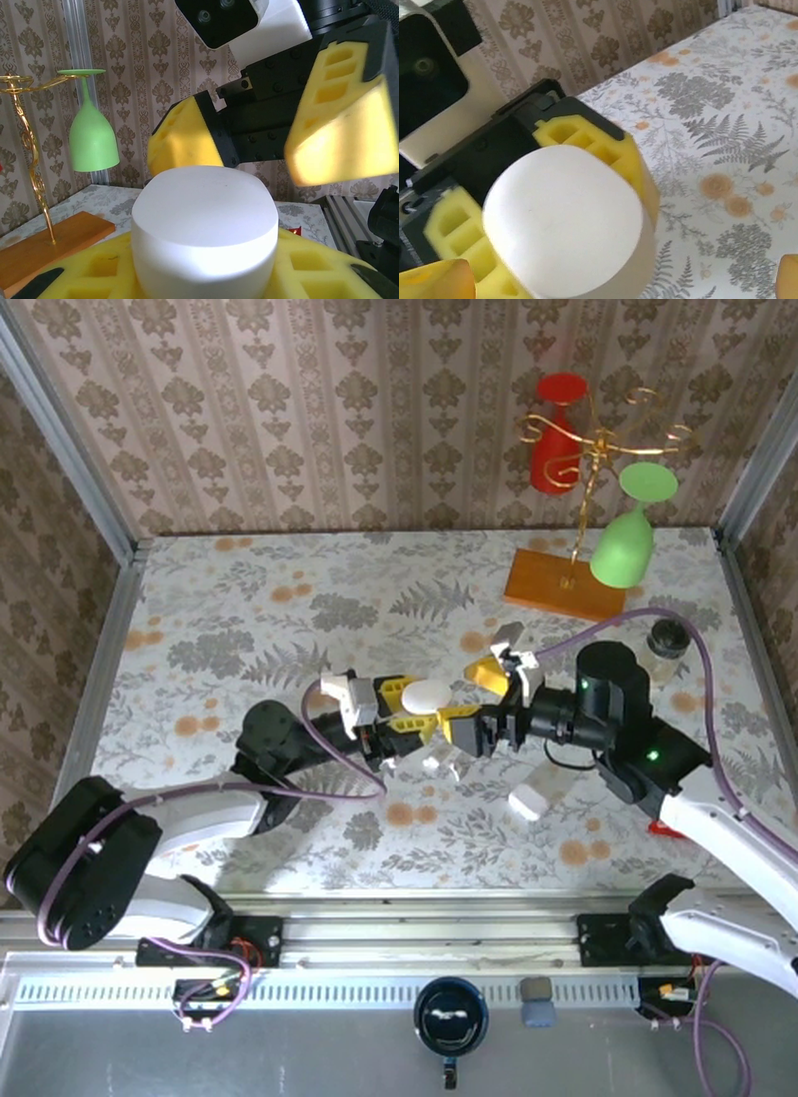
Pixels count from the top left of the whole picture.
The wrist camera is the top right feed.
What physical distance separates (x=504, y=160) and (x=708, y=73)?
0.54 metres

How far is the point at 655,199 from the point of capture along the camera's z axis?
14.9 cm

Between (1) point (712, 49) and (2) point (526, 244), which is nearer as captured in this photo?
(2) point (526, 244)

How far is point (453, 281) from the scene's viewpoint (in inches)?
3.46

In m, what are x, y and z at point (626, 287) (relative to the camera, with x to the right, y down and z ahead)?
(0.008, 0.037, 0.100)

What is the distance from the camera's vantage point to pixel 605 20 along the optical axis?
756 mm

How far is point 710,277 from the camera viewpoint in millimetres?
372

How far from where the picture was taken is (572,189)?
0.369 feet

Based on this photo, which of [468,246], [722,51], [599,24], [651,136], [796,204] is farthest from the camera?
[599,24]

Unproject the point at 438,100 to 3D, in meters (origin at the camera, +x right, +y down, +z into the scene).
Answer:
(-0.059, -0.018, 0.139)

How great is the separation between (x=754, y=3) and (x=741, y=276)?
660 millimetres

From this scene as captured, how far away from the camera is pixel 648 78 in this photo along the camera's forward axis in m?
0.68

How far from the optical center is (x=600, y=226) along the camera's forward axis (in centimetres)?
10.2

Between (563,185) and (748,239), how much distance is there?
0.33 m

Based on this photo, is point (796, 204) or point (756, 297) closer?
point (756, 297)

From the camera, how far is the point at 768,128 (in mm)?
495

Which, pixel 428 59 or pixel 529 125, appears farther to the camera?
pixel 529 125

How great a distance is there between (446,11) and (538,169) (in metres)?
0.08

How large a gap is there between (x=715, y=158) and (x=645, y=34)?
0.42 meters

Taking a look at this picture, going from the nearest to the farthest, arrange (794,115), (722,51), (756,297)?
(756,297) < (794,115) < (722,51)

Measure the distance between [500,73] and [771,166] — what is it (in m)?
0.52

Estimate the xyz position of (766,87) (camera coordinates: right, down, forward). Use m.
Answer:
(0.262, -0.097, 0.558)

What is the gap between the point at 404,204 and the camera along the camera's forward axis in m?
0.16
